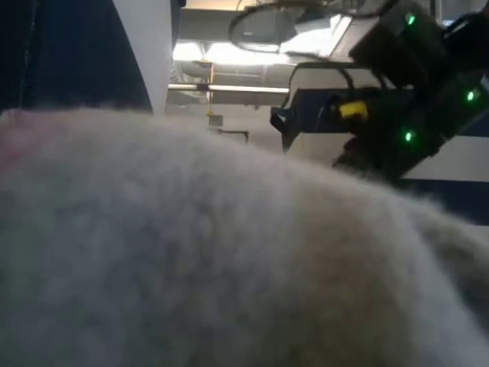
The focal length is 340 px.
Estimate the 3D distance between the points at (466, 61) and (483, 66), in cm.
1.7
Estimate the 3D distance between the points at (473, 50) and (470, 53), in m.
0.004
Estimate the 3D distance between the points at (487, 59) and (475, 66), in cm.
1.3
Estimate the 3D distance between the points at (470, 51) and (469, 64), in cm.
1.1
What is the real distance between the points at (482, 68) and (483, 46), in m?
0.020
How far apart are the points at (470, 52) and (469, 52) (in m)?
0.001
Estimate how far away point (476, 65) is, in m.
0.322
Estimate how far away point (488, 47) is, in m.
0.306
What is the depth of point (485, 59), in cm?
31.2
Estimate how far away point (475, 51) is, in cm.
31.8
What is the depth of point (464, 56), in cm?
33.1
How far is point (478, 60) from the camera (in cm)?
31.9
